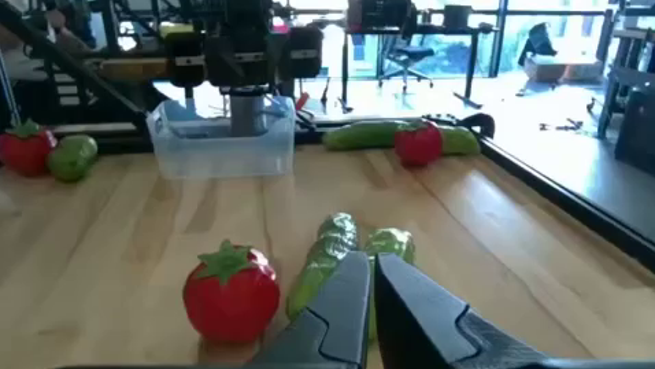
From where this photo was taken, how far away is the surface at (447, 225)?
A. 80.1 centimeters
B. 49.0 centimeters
B
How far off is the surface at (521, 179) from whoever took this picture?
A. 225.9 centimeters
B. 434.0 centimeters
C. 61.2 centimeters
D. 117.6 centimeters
C
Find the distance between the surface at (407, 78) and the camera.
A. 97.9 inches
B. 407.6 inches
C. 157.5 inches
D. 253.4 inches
C
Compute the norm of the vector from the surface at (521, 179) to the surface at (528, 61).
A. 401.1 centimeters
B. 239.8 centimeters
A
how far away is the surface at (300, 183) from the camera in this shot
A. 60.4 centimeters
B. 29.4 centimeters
A
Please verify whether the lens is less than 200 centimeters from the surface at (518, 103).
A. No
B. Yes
A
